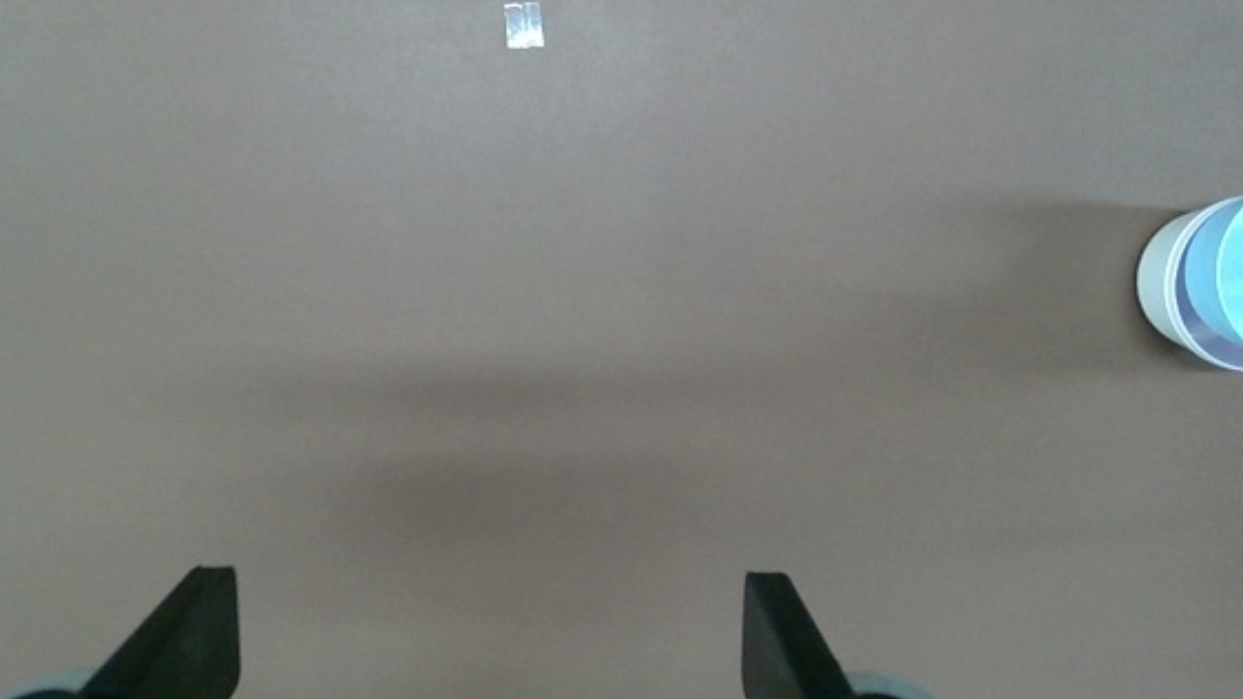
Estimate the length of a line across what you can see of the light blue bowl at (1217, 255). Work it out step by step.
Real size ≈ 7.6 cm
Edge pixels: (1216, 213), (1216, 330)
Size in pixels = 330 - 213 = 117 px
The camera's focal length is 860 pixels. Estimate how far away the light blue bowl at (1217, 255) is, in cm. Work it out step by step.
Distance = focal length · real size / size in pixels = 860 · 7.6 / 117 = 55.9 cm
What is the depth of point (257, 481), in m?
0.614
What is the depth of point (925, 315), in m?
0.614
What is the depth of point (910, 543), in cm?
63.1
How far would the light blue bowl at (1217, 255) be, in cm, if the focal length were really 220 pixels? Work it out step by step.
Distance = focal length · real size / size in pixels = 220 · 7.6 / 117 = 14.3 cm
